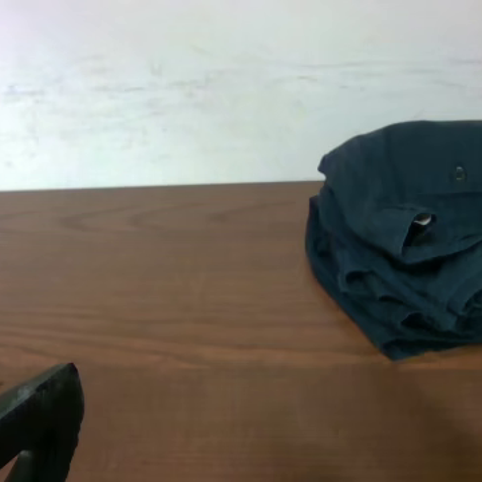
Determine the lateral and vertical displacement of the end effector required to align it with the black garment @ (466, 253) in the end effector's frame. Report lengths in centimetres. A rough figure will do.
Move the gripper 13cm right and 7cm down.
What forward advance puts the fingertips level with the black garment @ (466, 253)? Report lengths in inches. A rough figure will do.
I'd say 9in.
